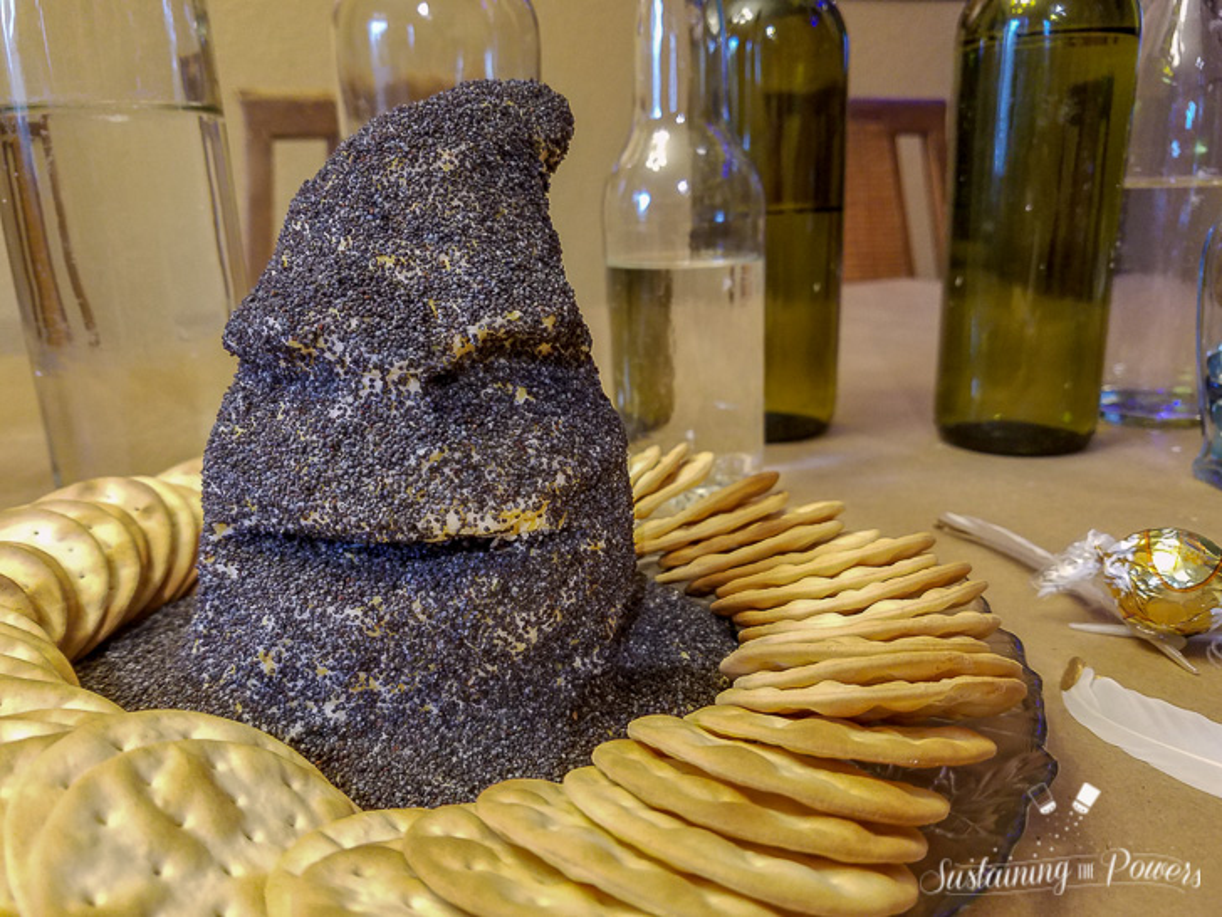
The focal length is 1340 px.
1. How much distance lies between the poppy seed cheese ball at x=423, y=484 and the round cracker at x=749, y=810, point to point? Use a full sentence.
The round cracker at x=749, y=810 lies at a distance from the poppy seed cheese ball at x=423, y=484 of about 3.8 inches.
2. Which is nearer in depth, the round cracker at x=749, y=810 or the poppy seed cheese ball at x=423, y=484? Use a full sentence.
Measured from the camera, the closer of the round cracker at x=749, y=810 and the poppy seed cheese ball at x=423, y=484 is the round cracker.
3. please estimate depth for the spot at x=308, y=249
Use a full sentence.
The range from the camera to the spot at x=308, y=249 is 11.4 inches.
